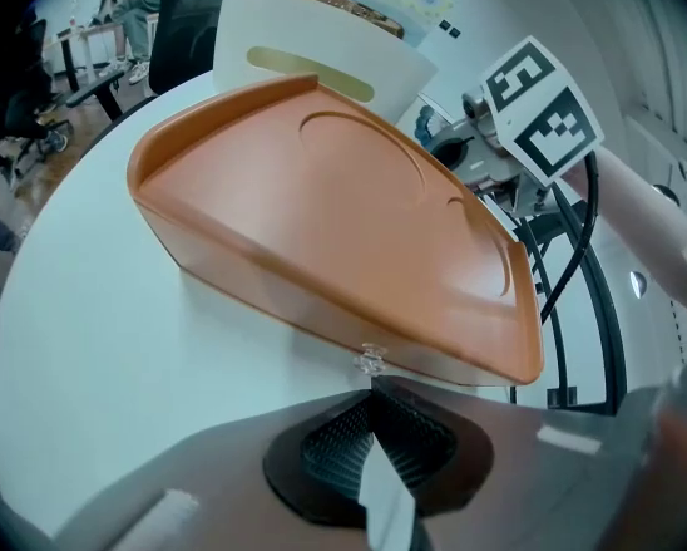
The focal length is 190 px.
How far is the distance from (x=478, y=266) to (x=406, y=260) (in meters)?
0.059

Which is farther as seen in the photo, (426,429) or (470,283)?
(470,283)

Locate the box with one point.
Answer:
[334, 235]

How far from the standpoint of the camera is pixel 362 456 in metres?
0.077

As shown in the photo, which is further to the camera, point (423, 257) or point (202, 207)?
point (423, 257)

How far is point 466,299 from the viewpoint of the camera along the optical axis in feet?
0.339

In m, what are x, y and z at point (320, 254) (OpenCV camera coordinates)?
(-0.010, -0.009, 0.083)

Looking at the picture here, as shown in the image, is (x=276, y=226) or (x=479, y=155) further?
(x=479, y=155)

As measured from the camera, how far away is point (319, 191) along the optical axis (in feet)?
0.310

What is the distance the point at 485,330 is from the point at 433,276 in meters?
0.046

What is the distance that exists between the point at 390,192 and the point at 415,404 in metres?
0.114

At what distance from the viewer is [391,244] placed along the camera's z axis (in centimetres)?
10.0

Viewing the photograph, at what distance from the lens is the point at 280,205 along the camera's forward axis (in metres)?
0.084

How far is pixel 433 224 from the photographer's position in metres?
0.112

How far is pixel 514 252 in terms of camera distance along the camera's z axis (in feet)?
0.443

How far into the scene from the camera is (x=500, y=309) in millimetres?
111

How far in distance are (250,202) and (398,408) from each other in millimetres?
112

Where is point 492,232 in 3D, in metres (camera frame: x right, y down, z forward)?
(0.121, -0.037, 0.127)
